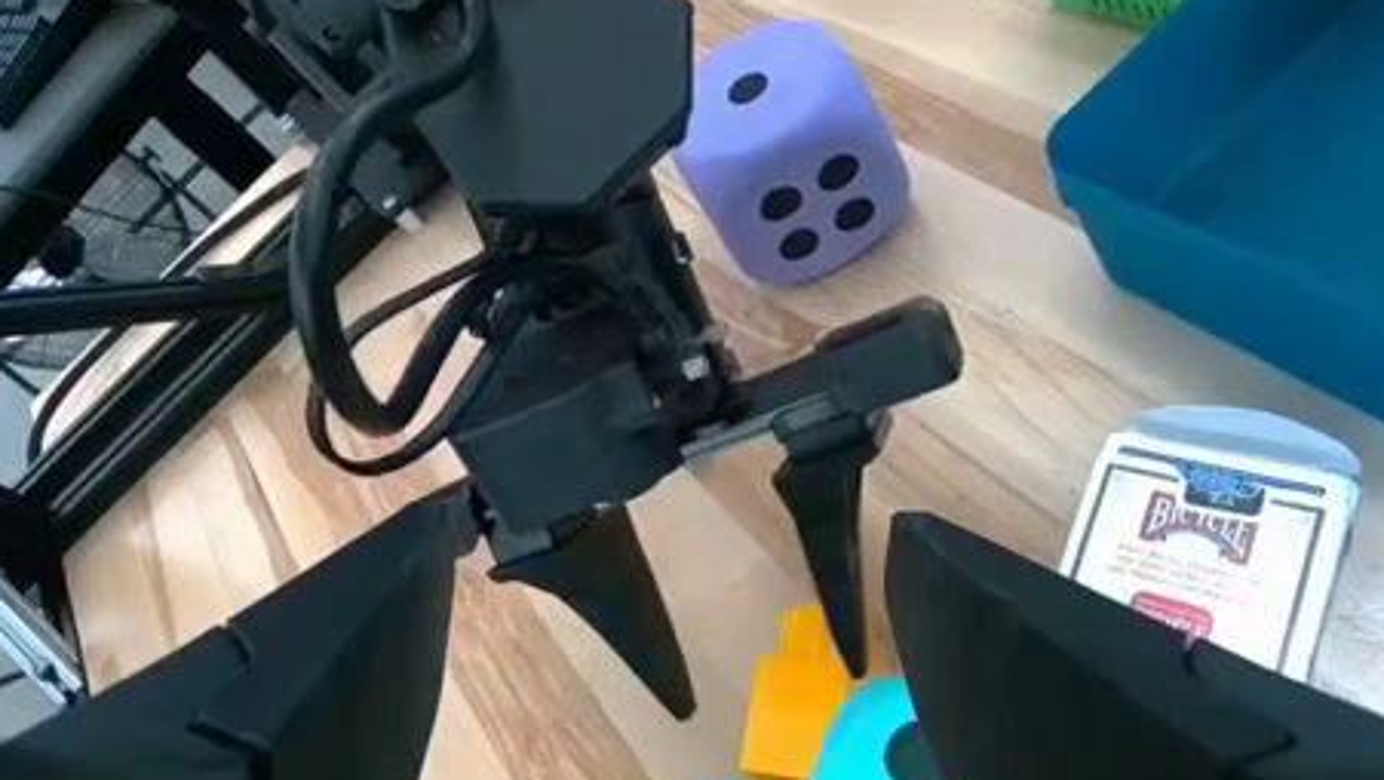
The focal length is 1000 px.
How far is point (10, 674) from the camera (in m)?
0.586
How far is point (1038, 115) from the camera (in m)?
0.424
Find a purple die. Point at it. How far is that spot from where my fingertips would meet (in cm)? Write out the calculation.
Where the fingertips would meet: at (673, 546), depth ≈ 10.9 cm
Purple die: at (793, 161), depth ≈ 38.5 cm
Forward = object depth − fingertip depth = 38.5 − 10.9 = 27.6 cm
Right of the fingertips ≈ 7.3 cm
Down from the fingertips ≈ -10.1 cm
Straight-line distance = √(forward² + right² + down²) = √(27.6² + 7.3² + (-10.1)²) = 30.3 cm
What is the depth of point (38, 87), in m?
0.916
